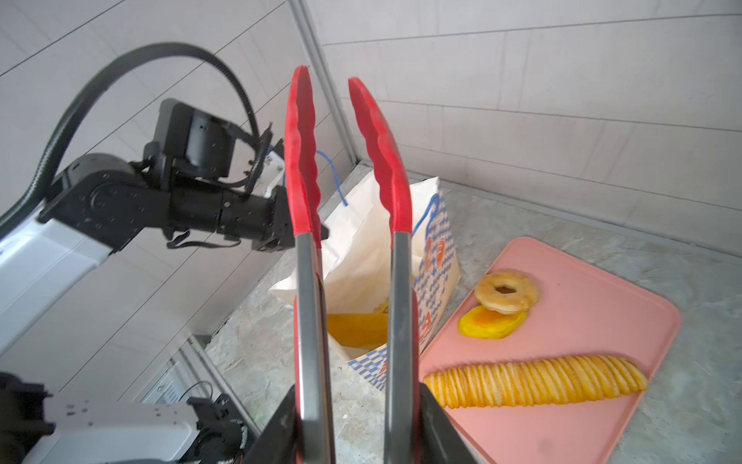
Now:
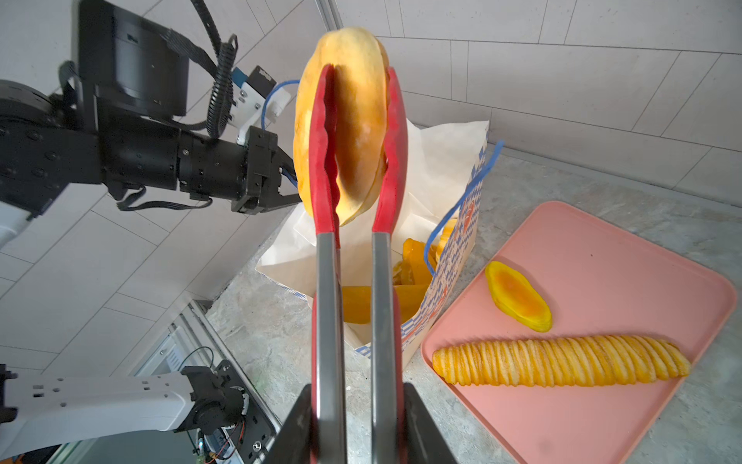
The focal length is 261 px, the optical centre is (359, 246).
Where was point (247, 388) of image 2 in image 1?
[246, 421]
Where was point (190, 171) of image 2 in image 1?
moved
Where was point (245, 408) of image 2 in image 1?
[244, 441]
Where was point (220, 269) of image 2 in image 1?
[221, 304]
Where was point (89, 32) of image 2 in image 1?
moved
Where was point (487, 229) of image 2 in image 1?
[468, 262]
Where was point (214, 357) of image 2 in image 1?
[213, 391]
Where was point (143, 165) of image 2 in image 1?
moved
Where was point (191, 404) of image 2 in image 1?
[196, 433]
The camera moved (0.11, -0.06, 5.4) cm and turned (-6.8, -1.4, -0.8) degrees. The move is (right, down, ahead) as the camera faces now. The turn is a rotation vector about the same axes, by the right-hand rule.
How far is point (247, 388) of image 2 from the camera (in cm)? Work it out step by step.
In image 1: (246, 421)
Lens distortion: small, but non-square pixels can throw off triangulation
Estimated depth ≈ 54.5 cm
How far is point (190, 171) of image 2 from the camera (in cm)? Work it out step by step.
In image 1: it moved, so can't triangulate
Estimated depth ≈ 25.5 cm
